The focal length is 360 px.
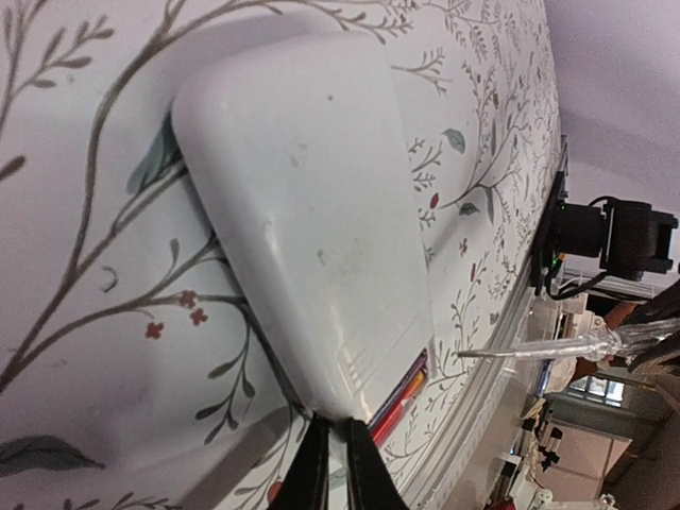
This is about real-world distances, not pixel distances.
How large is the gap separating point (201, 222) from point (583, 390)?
4281mm

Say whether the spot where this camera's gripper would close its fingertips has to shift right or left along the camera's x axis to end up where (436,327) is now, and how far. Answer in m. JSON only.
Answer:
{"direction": "right", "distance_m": 0.048}

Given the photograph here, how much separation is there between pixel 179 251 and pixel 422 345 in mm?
84

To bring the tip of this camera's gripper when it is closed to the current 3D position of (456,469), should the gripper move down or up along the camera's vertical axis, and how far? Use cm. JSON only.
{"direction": "down", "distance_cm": 13.0}

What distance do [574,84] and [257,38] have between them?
55.5 centimetres

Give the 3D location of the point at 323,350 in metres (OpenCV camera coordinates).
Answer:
(-0.003, 0.022, 0.078)

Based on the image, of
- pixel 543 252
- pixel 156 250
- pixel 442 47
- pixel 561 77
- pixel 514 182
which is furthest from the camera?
pixel 561 77

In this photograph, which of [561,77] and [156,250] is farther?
[561,77]

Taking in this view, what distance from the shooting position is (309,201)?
0.068 meters

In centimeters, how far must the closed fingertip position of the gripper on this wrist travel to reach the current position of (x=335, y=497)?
5.9

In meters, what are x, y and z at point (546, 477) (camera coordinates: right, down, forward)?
(1.909, 2.071, 2.472)

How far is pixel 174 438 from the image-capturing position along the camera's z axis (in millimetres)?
71

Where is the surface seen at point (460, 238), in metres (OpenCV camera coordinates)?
(0.062, -0.006, 0.175)

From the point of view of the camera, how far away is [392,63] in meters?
0.113

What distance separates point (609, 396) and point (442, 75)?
4.196 meters

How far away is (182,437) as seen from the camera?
0.236ft

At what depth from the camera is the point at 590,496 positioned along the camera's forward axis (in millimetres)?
2181

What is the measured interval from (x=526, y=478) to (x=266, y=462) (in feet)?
3.329

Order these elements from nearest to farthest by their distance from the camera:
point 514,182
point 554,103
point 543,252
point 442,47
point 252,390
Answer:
point 252,390 → point 442,47 → point 514,182 → point 543,252 → point 554,103

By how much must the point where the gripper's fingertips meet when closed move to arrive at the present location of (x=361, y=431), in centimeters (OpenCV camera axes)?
(0.6, -0.6, -1.0)

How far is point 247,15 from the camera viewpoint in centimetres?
6.9

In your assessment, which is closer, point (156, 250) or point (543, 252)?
point (156, 250)

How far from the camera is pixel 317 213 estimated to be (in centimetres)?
7.0

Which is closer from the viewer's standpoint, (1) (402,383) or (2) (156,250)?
(2) (156,250)

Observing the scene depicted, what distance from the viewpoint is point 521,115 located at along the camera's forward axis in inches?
9.84

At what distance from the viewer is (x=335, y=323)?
0.259 ft

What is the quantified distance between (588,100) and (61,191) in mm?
621
